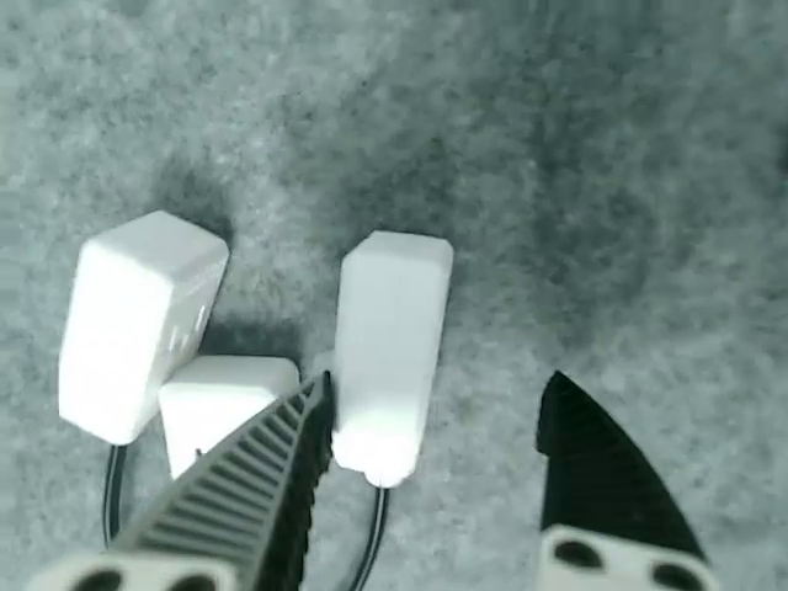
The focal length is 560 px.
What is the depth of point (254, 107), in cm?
14.0
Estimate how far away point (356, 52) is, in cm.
13.2
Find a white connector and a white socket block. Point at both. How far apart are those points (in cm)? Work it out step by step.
White connector: at (217, 393), depth ≈ 14.4 cm
White socket block: at (395, 273), depth ≈ 11.9 cm
Difference across the image ≈ 5.4 cm
Depth difference = 14.4 - 11.9 = 2.5 cm
Total distance = sqrt(difference across the image^2 + depth difference^2) = sqrt(5.4^2 + 2.5^2) = 6.0 cm
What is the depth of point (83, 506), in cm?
19.0
